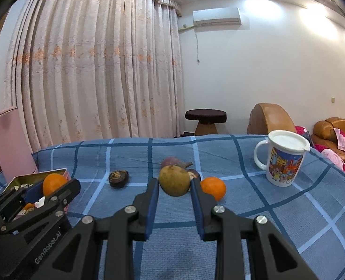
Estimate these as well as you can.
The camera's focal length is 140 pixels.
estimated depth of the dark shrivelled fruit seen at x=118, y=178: 264 millimetres.
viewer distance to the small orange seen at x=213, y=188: 213 millimetres.
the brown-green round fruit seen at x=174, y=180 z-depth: 112 millimetres.
